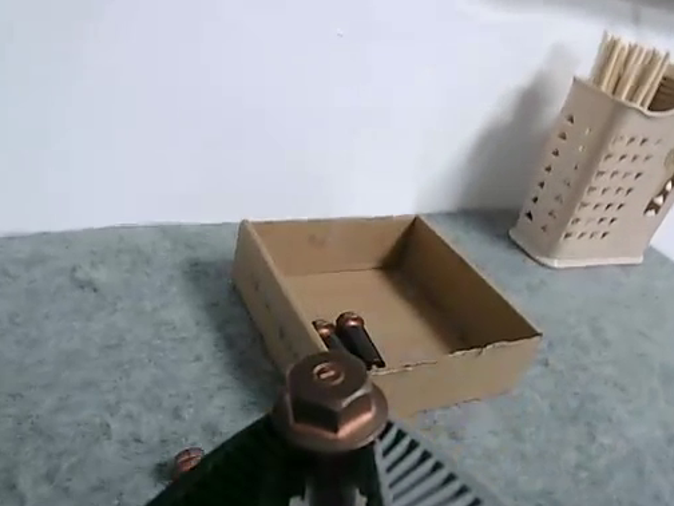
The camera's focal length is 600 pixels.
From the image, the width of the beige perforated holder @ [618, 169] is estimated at 0.149 m.
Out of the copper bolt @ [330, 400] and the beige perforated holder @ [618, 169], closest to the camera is the copper bolt.
